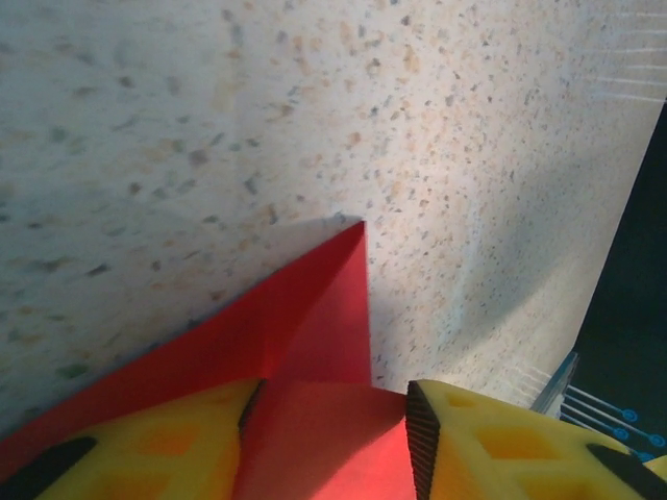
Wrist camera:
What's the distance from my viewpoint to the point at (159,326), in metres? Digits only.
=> 0.075
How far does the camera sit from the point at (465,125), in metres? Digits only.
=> 0.134
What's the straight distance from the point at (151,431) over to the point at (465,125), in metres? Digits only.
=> 0.122
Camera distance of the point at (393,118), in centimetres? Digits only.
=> 10.5
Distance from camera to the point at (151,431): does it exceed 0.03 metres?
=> yes
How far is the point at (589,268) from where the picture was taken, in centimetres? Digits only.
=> 42.5
